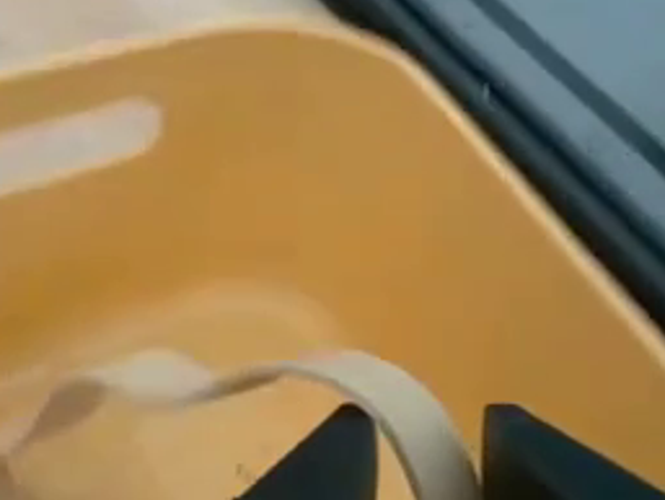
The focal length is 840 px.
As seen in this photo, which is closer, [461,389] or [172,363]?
[461,389]

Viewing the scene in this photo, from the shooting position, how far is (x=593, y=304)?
0.498 ft

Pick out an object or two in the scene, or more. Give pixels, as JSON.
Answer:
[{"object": "tan rubber band", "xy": [438, 472]}]

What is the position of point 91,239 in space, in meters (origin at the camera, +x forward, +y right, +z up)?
(0.194, -0.055, 0.002)

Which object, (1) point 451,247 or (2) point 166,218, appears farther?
(2) point 166,218

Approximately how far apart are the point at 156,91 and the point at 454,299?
77 millimetres

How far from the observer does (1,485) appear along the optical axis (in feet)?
0.608

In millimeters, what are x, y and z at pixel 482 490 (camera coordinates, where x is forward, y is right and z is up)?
(102, 19, -30)

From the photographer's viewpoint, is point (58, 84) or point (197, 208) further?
point (197, 208)

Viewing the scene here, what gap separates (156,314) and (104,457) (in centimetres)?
4.0

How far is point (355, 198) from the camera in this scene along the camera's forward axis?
0.654 ft

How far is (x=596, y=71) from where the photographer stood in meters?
1.792

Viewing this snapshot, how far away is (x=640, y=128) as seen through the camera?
1.696m

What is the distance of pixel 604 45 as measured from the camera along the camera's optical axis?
73.14 inches

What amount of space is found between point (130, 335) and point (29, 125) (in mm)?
65

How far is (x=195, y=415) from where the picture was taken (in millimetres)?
204

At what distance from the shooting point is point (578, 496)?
7.6cm
